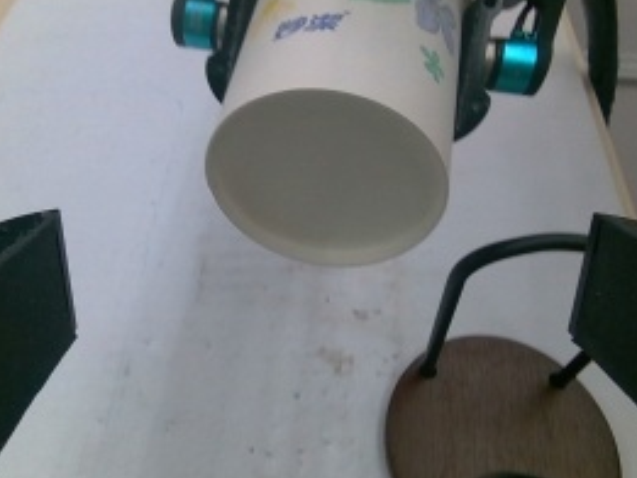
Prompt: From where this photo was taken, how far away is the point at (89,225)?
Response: 0.347m

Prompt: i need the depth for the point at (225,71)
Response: 0.151m

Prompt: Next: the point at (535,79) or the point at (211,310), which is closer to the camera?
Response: The point at (535,79)

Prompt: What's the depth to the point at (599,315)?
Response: 0.096m

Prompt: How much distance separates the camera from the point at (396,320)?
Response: 0.308m

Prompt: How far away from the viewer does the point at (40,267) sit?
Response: 0.080m

